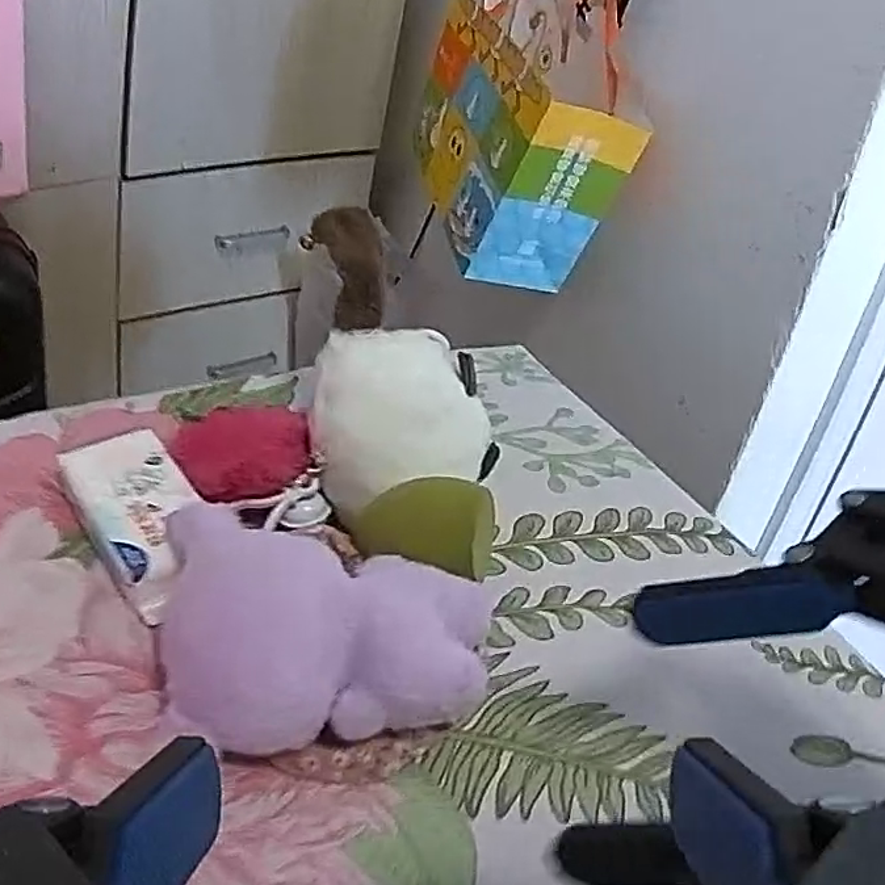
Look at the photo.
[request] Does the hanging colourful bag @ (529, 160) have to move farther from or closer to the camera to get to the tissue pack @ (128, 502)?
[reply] closer
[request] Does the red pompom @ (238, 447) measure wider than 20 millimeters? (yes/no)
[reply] Yes.
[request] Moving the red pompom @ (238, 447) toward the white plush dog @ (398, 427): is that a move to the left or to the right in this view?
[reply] right
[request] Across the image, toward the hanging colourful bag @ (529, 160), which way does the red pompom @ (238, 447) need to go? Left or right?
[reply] right
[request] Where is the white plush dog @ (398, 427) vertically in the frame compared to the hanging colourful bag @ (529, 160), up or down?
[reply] down
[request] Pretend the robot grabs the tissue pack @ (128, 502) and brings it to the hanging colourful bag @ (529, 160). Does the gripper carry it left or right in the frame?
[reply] right
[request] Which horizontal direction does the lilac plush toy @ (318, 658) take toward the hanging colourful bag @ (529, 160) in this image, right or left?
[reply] right
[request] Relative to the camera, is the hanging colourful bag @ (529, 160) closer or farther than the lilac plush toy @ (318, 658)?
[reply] farther
